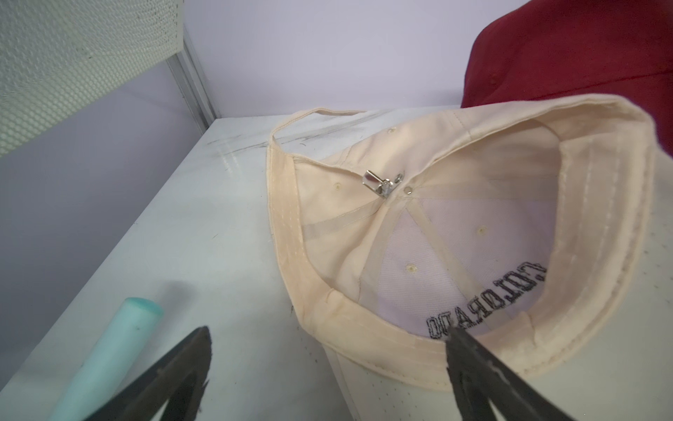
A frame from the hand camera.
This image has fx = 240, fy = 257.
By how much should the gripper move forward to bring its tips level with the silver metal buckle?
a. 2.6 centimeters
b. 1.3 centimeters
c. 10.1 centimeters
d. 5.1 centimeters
c. 10.1 centimeters
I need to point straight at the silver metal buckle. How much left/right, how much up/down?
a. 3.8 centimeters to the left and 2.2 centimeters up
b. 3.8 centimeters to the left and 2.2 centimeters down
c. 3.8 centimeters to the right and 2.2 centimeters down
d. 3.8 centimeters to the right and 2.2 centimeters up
d. 3.8 centimeters to the right and 2.2 centimeters up
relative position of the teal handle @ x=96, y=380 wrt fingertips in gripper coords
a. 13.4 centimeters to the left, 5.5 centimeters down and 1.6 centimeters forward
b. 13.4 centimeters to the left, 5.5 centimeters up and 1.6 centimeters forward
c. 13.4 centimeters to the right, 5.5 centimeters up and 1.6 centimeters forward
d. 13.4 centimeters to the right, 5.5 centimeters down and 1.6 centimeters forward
a. 13.4 centimeters to the left, 5.5 centimeters down and 1.6 centimeters forward
